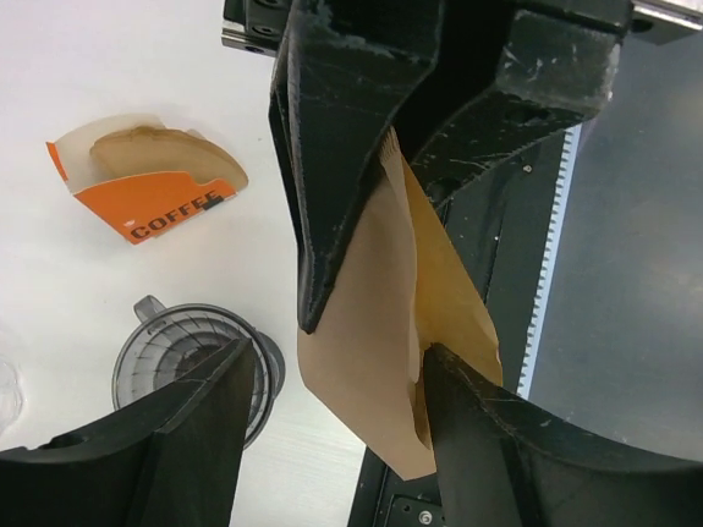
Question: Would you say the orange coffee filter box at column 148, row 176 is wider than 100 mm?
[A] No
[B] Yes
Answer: B

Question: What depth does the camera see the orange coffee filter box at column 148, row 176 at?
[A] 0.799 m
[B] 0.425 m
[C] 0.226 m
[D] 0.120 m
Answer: B

